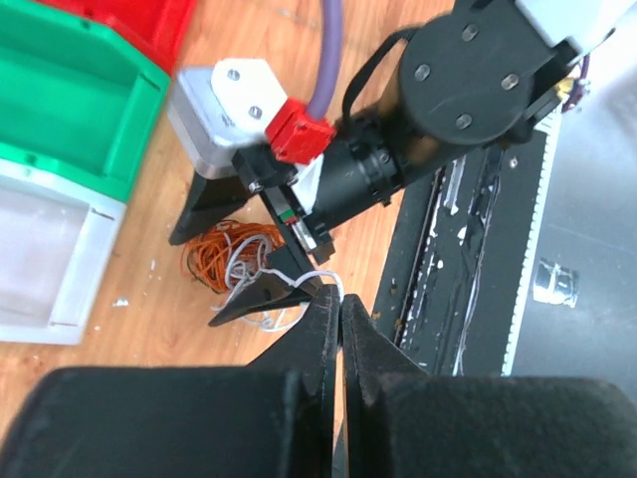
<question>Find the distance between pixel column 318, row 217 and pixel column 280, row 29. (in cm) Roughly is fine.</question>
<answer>30 cm.</answer>
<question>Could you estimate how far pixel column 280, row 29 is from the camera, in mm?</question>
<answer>450 mm.</answer>
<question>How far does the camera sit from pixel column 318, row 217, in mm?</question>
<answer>242 mm.</answer>
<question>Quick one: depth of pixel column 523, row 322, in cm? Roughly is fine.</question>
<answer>46 cm.</answer>
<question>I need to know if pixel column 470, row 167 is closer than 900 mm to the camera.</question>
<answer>Yes.</answer>
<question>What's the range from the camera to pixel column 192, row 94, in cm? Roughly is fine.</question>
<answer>17 cm.</answer>
